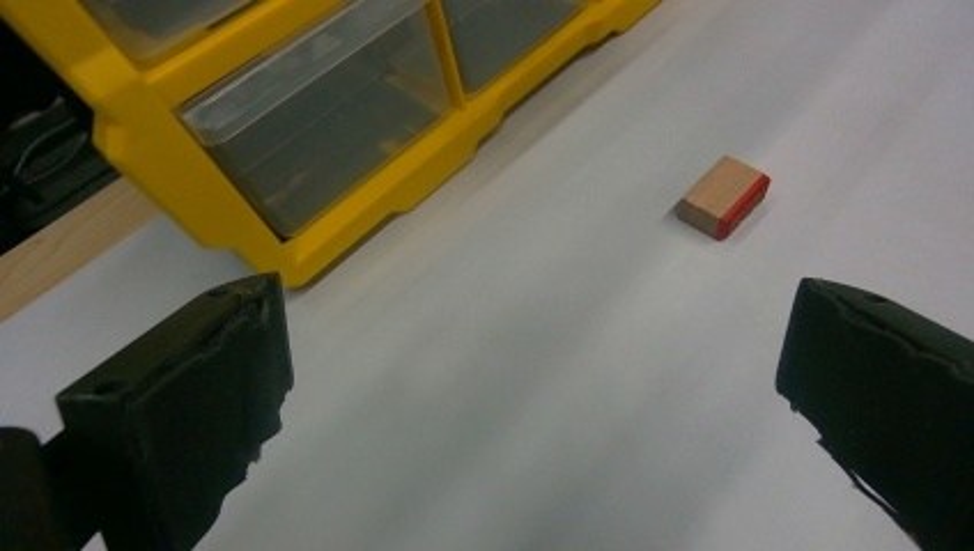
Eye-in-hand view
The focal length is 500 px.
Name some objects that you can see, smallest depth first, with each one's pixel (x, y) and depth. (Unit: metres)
yellow storage drawer cabinet: [279, 134], 0.203 m
small wooden block: [731, 189], 0.227 m

